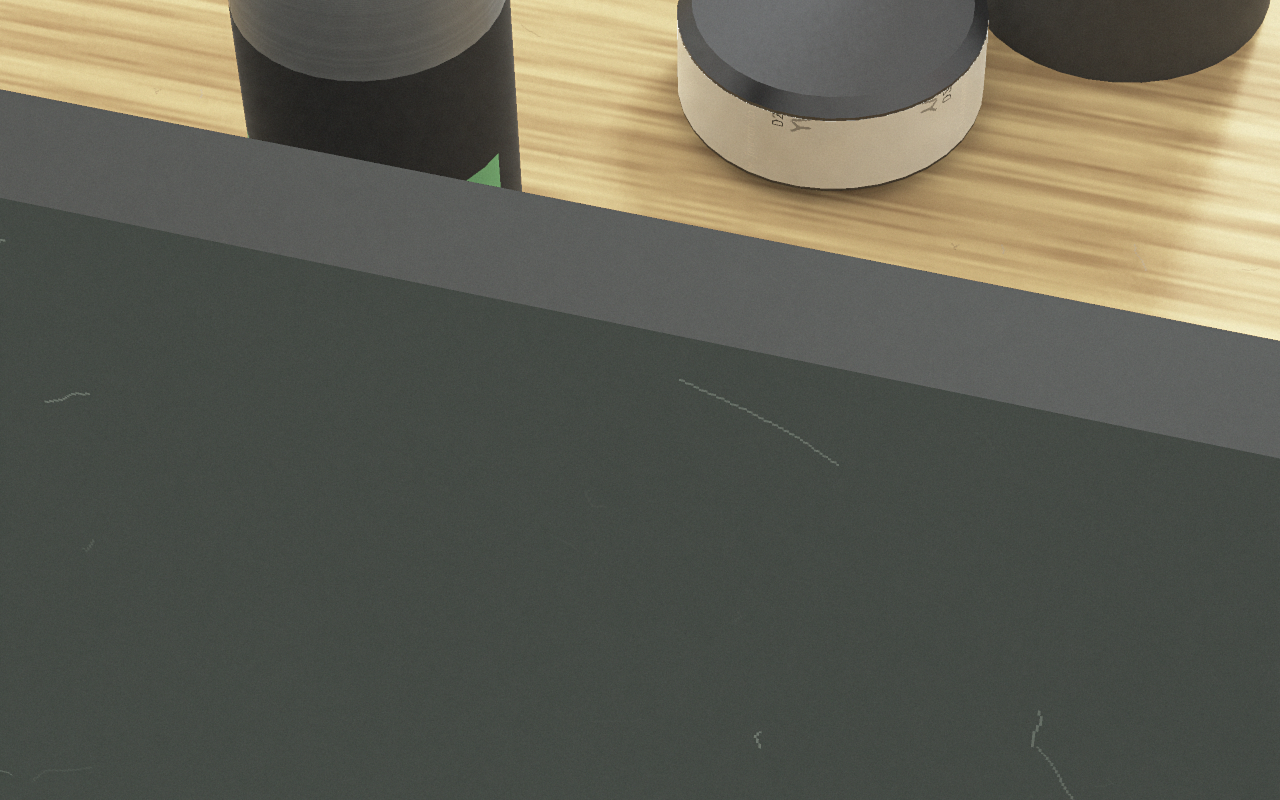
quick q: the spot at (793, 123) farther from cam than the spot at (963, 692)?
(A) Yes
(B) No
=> A
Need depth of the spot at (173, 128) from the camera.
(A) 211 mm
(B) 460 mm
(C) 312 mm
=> B
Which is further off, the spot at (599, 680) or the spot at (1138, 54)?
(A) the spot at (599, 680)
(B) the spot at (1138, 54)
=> B
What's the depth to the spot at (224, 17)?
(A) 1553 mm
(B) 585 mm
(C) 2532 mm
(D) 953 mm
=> D
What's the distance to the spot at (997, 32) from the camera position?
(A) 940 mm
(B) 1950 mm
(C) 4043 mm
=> A
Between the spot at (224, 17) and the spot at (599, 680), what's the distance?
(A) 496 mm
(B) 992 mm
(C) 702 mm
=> A
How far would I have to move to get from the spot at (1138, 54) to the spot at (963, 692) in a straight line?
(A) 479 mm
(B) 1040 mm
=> A
